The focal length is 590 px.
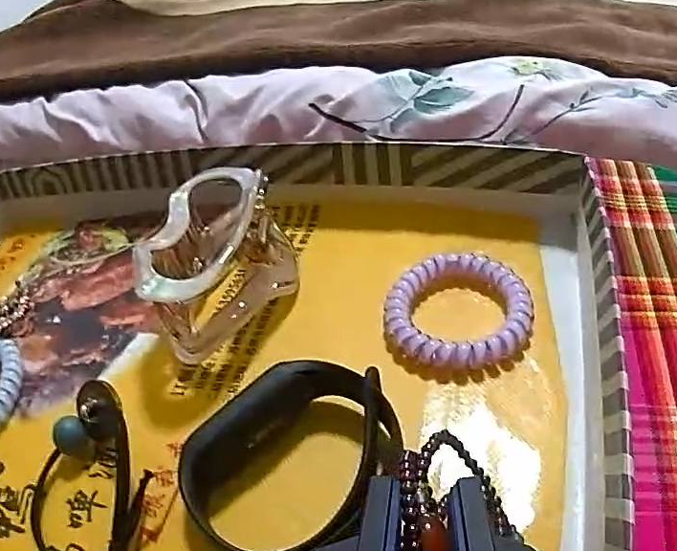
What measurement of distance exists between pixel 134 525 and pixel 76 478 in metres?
0.032

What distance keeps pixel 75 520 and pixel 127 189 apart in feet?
0.587

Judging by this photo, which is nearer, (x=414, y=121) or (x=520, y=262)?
(x=520, y=262)

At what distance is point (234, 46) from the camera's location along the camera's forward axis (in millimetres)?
628

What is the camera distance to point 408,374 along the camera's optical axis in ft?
0.608

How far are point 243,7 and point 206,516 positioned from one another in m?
0.797

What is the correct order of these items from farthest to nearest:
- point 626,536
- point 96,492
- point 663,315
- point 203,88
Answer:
point 203,88
point 663,315
point 96,492
point 626,536

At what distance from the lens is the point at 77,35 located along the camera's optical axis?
29.75 inches

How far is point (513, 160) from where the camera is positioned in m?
0.227

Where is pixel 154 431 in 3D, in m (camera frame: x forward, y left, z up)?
(0.181, 0.061, -0.049)

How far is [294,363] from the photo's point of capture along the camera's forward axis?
170mm

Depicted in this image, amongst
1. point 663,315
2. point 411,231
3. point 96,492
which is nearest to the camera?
point 96,492

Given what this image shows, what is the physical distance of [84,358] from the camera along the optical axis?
21.4 centimetres

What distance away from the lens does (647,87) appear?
0.455 meters

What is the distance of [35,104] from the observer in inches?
24.74

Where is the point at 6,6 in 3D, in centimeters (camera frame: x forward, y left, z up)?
(145.2, 102.9, 83.9)

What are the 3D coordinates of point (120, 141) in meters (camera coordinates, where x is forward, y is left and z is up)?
(0.592, 0.236, 0.147)

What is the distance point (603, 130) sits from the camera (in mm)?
442

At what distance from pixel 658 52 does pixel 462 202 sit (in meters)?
0.500

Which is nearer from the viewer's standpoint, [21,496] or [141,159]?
[21,496]

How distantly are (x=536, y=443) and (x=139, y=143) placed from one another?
539 mm

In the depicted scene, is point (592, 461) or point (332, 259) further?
point (332, 259)

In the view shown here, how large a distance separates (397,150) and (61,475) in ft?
0.585
